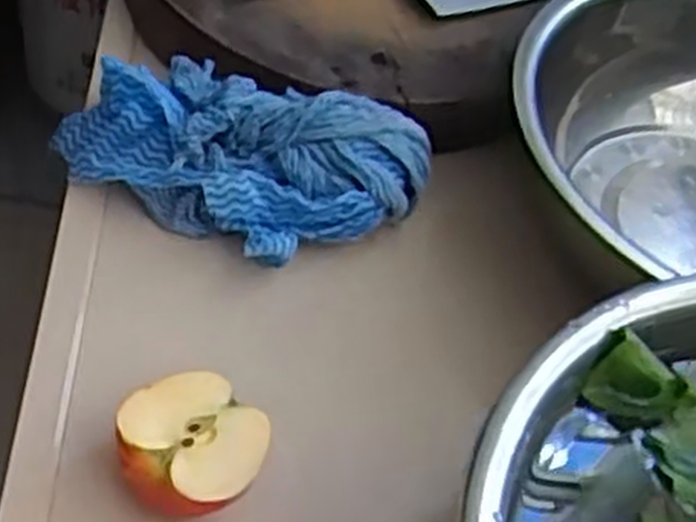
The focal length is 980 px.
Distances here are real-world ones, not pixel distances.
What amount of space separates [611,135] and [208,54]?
0.296 meters

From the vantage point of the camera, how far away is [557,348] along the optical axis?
485 millimetres

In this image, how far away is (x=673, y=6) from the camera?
764mm

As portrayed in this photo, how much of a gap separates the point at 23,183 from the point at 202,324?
3.721ft

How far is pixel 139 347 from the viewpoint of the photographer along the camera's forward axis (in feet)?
1.964

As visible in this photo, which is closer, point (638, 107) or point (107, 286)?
point (107, 286)

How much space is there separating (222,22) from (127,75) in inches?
4.43

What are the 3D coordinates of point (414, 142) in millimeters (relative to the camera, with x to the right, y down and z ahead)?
(38, -72, 651)

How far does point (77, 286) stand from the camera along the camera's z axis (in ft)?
1.963

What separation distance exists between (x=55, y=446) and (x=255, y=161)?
22.5cm

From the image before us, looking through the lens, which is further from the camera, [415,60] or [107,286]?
[415,60]

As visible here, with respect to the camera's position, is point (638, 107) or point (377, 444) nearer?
point (377, 444)

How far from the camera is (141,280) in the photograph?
624 millimetres

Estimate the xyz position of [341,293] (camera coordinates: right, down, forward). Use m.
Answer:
(-0.007, 0.023, 0.667)

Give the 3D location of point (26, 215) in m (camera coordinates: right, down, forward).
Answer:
(-0.558, -0.082, 1.661)

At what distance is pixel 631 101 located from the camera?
0.764m

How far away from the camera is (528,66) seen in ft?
2.273

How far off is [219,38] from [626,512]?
1.385 ft

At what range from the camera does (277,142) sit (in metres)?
0.634

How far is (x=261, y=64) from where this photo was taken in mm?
684

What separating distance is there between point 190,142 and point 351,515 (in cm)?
24.9
